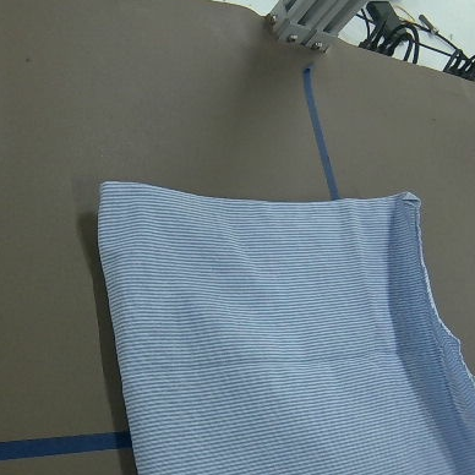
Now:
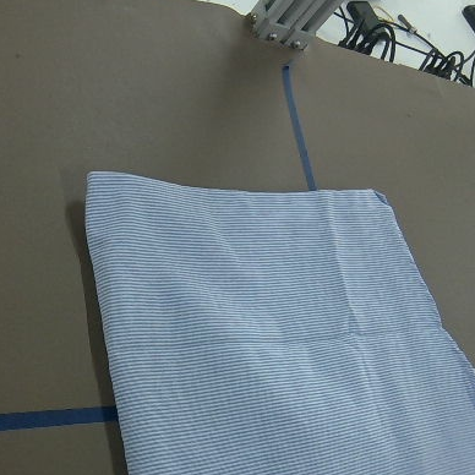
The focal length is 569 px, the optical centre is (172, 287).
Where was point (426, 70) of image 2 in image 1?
[450, 72]
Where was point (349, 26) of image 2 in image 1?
[370, 27]
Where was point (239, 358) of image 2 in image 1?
[260, 379]
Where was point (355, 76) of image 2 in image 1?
[378, 79]
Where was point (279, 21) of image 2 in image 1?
[300, 22]
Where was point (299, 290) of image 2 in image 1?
[322, 305]
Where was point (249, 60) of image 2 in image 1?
[268, 63]
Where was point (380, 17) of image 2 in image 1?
[401, 18]
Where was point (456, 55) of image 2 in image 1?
out of view
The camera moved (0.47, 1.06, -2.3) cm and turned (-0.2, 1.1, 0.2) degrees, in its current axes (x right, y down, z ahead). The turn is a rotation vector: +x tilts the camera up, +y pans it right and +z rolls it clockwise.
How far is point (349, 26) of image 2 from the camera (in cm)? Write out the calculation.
Match in image 1: (370, 27)
Lens distortion: small
Corrected for the turn = (370, 27) rotated by (0.2, -1.1, -0.2) degrees = (357, 26)
Parallax in x = 357 − 349 = 8 px, too small to triangulate
Depth by eye ≈ 87.6 cm
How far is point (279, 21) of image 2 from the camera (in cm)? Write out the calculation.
Match in image 1: (300, 22)
Lens distortion: small
Corrected for the turn = (300, 22) rotated by (0.2, -1.1, -0.2) degrees = (288, 20)
Parallax in x = 288 − 279 = 9 px, too small to triangulate
Depth by eye ≈ 57.4 cm
